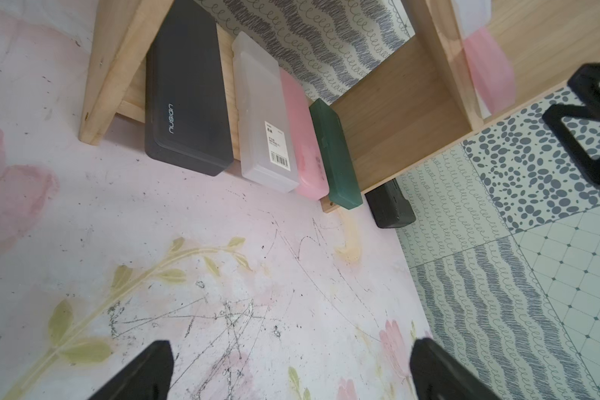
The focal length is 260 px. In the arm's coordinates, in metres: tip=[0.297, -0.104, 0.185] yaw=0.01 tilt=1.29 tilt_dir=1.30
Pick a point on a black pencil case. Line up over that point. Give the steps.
Black pencil case: at (185, 87)
Spot straight below the gripper: (133, 397)
Offset right in the picture ≈ -0.068 m, after correcting for the viewing angle (in raw pixels, the point is right of the landing spot)
Offset up in the picture ≈ 0.200 m
Picture right, in the arm's axes = (cos(yaw), sin(yaw)) = (cos(0.01), sin(0.01)) = (1.000, 0.010)
Picture up, in the arm's axes = (-sin(yaw), cos(yaw)) = (-0.010, 1.000)
Move = offset right · picture right + offset up · picture up = -0.068 · (1.000, 0.010) + 0.200 · (-0.010, 1.000) = (-0.070, 0.199) m
Goal = tip + move = (0.297, -0.104) + (-0.070, 0.199) = (0.227, 0.095) m
Length of the move = √((-0.070)² + 0.199²) = 0.211 m
Lined up already (within 0.02 m)? 0.211 ≥ 0.02, so no
